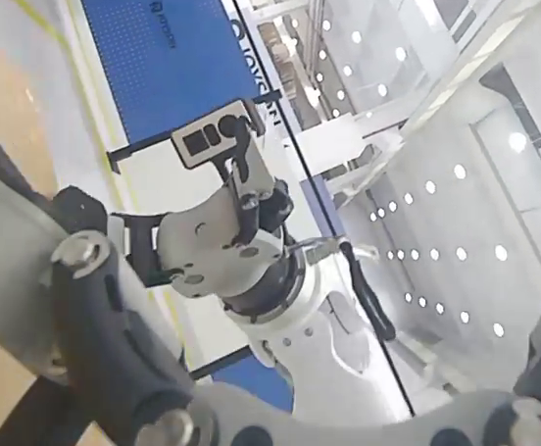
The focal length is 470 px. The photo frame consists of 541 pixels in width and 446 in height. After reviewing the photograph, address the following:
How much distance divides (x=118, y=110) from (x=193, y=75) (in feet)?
1.725

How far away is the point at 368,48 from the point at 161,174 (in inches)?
166.39

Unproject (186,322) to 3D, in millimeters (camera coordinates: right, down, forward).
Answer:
(-470, 560, 2998)

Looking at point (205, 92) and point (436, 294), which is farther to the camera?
point (436, 294)

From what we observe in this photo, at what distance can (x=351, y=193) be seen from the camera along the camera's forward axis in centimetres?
742.4

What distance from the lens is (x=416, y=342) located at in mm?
7225

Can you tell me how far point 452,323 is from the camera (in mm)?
7394

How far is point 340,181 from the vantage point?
7145 mm

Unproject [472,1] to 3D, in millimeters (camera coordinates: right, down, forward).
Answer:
(2361, -2573, 4898)

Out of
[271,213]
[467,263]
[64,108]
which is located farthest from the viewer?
[467,263]

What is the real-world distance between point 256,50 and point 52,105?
1283 mm

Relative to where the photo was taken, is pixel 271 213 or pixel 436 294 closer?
pixel 271 213

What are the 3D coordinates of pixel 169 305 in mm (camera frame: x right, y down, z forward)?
(-574, 459, 3000)

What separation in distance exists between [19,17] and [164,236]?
2757 millimetres

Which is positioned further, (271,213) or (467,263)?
(467,263)

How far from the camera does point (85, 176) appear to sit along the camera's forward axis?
2734 millimetres

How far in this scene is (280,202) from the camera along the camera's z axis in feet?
0.966

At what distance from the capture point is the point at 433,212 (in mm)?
7109

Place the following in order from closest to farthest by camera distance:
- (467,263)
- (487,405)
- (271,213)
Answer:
(487,405) < (271,213) < (467,263)

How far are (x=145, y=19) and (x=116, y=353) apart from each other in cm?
354.9

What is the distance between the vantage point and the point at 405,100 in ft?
21.007

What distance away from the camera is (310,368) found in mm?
399

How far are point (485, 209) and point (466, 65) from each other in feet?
6.949
